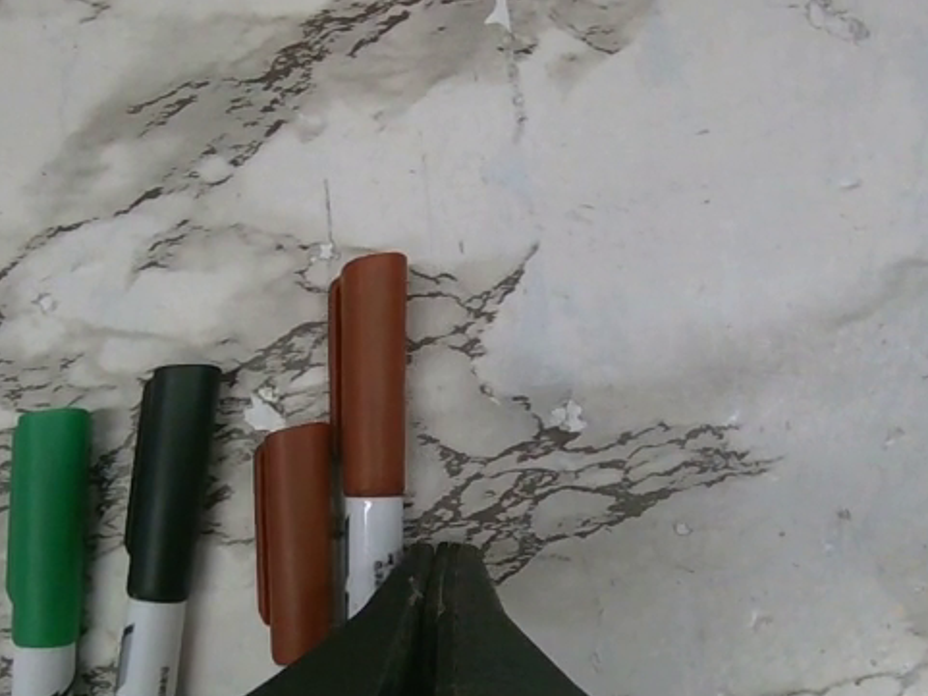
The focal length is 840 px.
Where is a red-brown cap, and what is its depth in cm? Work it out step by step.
Position in the image: (292, 455)
Edge pixels: (257, 544), (331, 543)
Apparent span = √((331 − 257)² + (544 − 543)²) = 74 px
Real span ≈ 1.3 cm
Depth = focal length × real span / apparent span = 840 × 1.3 / 74 = 14.8 cm
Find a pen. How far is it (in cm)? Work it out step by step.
Position in the image: (184, 388)
Edge pixels: (126, 529), (195, 538)
Apparent span = √((195 − 126)² + (538 − 529)²) = 70 px
Real span ≈ 1.2 cm
Depth = focal length × real span / apparent span = 840 × 1.2 / 70 = 14.4 cm
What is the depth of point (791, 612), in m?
0.153
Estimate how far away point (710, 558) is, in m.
0.153
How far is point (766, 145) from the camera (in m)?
0.152
